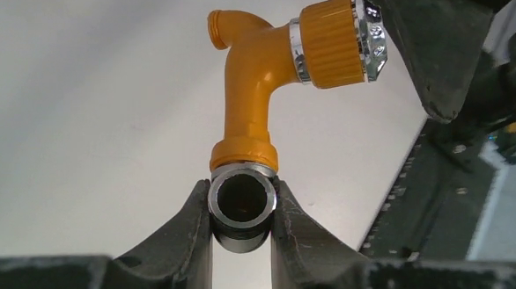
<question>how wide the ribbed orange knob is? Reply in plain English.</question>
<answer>The estimated width of the ribbed orange knob is 2.1 cm.</answer>
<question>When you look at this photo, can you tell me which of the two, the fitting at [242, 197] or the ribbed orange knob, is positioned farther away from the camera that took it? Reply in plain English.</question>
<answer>Between the ribbed orange knob and the fitting at [242, 197], the one that lies farther from the camera is the ribbed orange knob.</answer>
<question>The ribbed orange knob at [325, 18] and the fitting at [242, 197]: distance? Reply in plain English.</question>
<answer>The estimated distance from the fitting at [242, 197] to the ribbed orange knob at [325, 18] is 8.4 cm.</answer>
